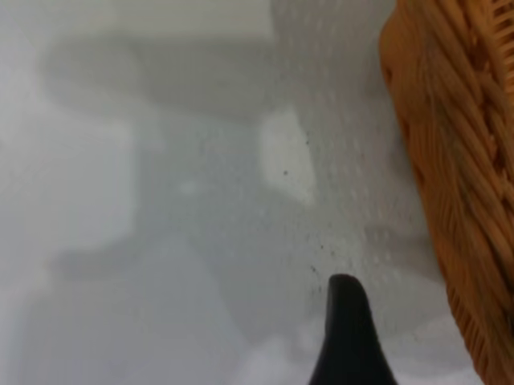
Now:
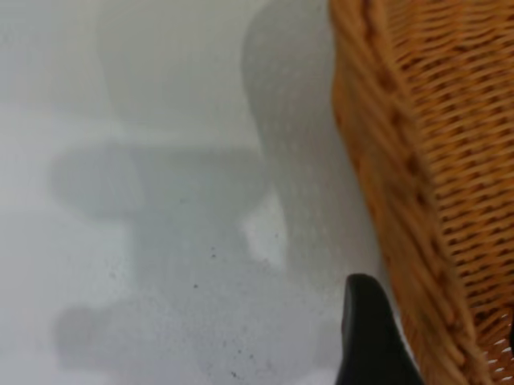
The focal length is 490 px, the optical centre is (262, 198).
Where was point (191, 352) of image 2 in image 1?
[275, 242]
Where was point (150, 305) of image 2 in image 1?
[238, 188]
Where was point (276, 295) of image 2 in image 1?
[370, 195]
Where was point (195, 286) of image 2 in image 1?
[287, 174]
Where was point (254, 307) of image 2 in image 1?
[345, 204]
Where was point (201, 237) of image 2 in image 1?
[299, 121]
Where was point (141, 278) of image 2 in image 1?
[232, 157]
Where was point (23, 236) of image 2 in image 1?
[111, 92]
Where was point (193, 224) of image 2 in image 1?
[292, 105]
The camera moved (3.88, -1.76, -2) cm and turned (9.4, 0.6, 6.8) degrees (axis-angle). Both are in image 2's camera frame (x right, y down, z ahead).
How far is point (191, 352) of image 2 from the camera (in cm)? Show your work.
Same point in image 1: (275, 242)
Lens distortion: small
With the camera's turn undone = (275, 242) rotated by (-9.4, -0.6, -6.8) degrees = (280, 323)
Disparity in x = 280 - 191 = 89 px
Pixels from centre = 280 - 262 = 18 px
Depth = (focal length · move right - pixels from centre · move ahead) / disparity = (490 · 3.88 - 18 · (-2)) / 89 = (1901.2 - (-36)) / 89 = 1937.2 / 89 = 21.8 cm
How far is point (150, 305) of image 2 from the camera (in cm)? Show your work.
Same point in image 1: (238, 188)
Lens distortion: small
With the camera's turn undone = (238, 188) rotated by (-9.4, -0.6, -6.8) degrees = (236, 272)
Disparity in x = 236 - 150 = 86 px
Pixels from centre = 236 - 262 = -26 px
Depth = (focal length · move right - pixels from centre · move ahead) / disparity = (490 · 3.88 - (-26) · (-2)) / 86 = (1901.2 - 52) / 86 = 1849.2 / 86 = 21.5 cm
